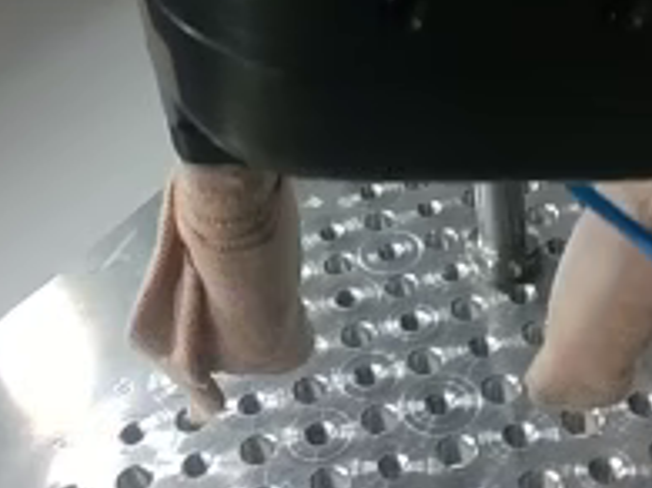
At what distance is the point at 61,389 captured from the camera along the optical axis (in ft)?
0.841

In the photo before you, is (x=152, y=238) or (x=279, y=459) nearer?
(x=279, y=459)

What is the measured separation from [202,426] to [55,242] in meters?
1.267

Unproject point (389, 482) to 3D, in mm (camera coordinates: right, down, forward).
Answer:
(14, 51, 215)

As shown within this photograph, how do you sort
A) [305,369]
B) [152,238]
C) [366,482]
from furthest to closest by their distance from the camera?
[152,238], [305,369], [366,482]

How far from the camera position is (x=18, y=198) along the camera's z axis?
1.556 metres

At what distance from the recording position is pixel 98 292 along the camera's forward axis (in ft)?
0.926

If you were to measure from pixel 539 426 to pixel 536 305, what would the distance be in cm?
3.8

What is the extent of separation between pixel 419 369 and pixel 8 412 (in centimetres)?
10.2

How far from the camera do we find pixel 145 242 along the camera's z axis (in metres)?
0.296

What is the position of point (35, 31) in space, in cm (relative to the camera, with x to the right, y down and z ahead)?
(-55.2, -40.4, 198.6)

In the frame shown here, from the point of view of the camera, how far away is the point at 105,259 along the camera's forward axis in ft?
0.962

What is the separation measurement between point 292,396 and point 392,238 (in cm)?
5.9

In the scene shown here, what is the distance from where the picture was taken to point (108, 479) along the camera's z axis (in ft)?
0.757

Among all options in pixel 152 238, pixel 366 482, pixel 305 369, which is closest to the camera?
pixel 366 482

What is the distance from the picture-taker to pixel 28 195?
5.106 feet

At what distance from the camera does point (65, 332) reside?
10.73 inches

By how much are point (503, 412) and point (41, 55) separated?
1815 mm

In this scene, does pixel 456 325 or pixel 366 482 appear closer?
pixel 366 482

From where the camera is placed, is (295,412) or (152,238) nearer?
(295,412)

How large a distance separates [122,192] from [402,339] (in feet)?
4.309

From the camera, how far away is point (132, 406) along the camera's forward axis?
0.811ft

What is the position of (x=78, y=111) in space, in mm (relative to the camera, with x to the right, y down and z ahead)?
(-410, -219, 1723)
